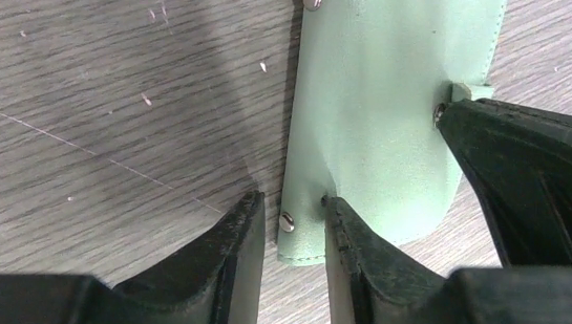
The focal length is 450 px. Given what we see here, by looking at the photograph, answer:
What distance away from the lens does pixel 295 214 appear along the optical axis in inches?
6.17

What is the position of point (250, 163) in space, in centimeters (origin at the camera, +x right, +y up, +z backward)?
(-1.1, 0.0, -14.5)

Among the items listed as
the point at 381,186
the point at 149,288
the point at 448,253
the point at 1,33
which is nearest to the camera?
the point at 149,288

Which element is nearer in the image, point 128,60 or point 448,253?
point 128,60

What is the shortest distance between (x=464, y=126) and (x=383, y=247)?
0.200 ft

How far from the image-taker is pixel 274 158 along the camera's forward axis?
14.9cm

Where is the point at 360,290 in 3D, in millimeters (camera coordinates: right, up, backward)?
(12, -20, -72)

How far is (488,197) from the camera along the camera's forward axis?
13.8cm

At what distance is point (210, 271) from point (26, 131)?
0.061m

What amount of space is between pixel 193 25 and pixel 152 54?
0.51 inches

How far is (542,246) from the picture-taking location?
123mm

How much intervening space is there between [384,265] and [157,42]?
7.8 cm

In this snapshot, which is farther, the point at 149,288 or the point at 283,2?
the point at 283,2

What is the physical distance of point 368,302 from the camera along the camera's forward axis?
61 mm

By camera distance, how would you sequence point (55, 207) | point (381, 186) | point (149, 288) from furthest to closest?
1. point (381, 186)
2. point (55, 207)
3. point (149, 288)

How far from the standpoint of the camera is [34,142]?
11.2 centimetres

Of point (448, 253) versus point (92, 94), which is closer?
point (92, 94)

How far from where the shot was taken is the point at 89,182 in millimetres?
122

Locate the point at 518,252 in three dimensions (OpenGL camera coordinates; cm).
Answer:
(6.8, -2.6, -13.1)

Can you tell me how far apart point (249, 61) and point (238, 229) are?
0.163 ft

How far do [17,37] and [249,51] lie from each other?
0.187ft

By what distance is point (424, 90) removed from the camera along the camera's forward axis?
0.523 ft

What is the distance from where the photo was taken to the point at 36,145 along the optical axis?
11.2 centimetres
